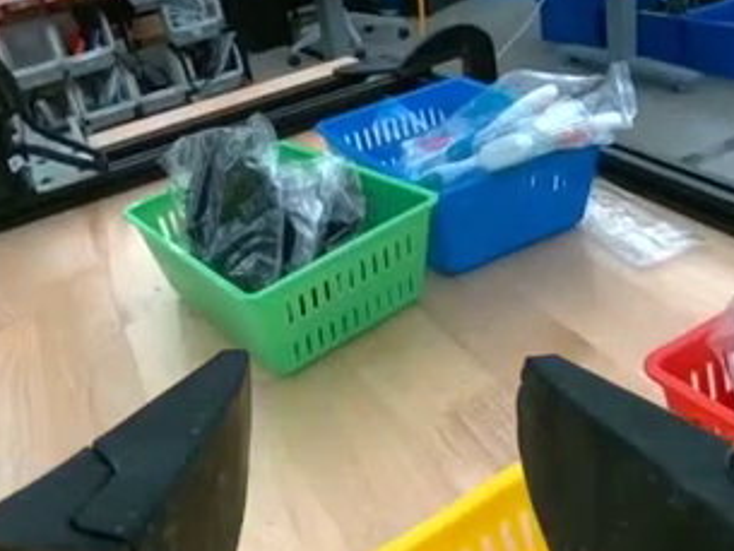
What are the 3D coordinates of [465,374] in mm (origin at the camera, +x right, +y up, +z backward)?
(43, -44, -353)

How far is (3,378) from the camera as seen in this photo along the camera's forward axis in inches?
16.14

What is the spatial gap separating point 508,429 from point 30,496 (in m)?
0.275

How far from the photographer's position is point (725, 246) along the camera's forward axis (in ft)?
1.331

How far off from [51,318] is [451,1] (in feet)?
13.544

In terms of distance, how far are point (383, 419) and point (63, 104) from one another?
1982 millimetres

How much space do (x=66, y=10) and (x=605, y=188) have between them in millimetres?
1914

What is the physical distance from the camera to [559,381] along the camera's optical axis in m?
0.096

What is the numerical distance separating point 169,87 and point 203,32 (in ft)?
0.598

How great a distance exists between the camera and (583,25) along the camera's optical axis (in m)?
3.231

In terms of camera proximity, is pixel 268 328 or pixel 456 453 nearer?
pixel 456 453

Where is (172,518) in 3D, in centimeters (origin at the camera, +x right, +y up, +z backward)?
(-1.7, -2.1, -6.6)

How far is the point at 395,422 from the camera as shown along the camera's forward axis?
0.334 metres

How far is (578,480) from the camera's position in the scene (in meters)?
0.089

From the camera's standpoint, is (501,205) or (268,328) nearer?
(268,328)

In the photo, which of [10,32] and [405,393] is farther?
[10,32]

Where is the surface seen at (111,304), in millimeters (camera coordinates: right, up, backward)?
(-155, -18, -461)

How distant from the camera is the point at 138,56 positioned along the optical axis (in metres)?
2.129

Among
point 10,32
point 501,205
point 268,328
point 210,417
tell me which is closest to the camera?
point 210,417

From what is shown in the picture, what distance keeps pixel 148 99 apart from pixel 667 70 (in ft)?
6.356

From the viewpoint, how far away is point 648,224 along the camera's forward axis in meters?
0.432

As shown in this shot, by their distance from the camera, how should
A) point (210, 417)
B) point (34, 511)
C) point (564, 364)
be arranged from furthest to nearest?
1. point (564, 364)
2. point (210, 417)
3. point (34, 511)

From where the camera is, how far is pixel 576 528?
90 mm
